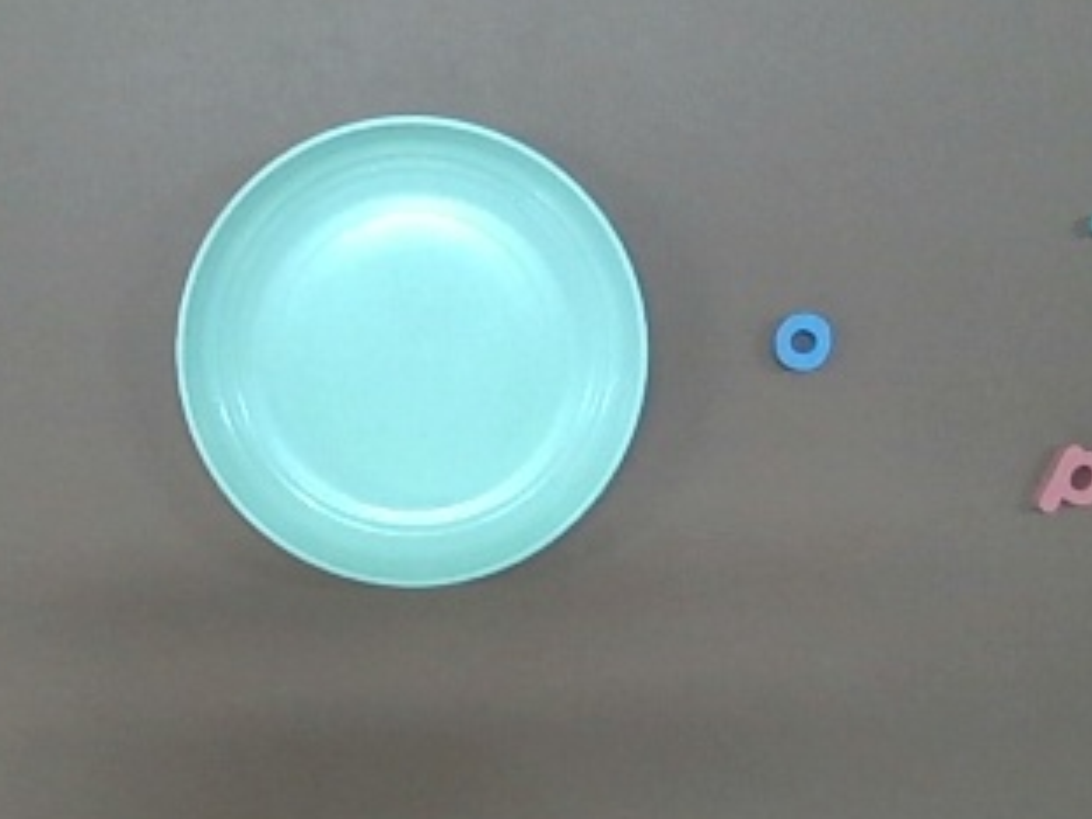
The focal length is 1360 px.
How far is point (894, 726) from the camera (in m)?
0.62
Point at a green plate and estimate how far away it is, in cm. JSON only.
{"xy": [411, 351], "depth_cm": 58.5}
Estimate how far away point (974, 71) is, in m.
0.57
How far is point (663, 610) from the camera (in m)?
0.61
